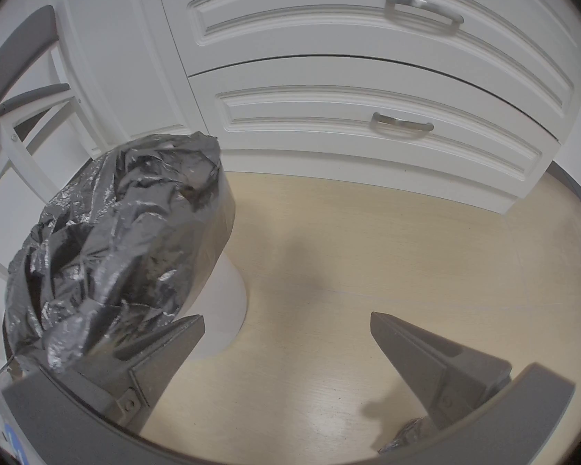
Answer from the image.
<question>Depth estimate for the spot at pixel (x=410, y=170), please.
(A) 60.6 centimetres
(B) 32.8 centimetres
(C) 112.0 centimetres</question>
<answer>(B) 32.8 centimetres</answer>
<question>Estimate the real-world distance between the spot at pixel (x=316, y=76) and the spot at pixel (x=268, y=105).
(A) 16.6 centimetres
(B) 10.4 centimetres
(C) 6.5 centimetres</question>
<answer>(B) 10.4 centimetres</answer>
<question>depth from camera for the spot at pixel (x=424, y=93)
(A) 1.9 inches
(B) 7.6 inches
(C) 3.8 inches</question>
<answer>(B) 7.6 inches</answer>
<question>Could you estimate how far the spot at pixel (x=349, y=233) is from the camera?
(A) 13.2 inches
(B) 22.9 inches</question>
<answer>(A) 13.2 inches</answer>
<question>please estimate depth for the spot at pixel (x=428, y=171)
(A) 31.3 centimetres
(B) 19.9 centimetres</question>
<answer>(A) 31.3 centimetres</answer>
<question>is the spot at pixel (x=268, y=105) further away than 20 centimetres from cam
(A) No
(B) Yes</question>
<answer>(B) Yes</answer>
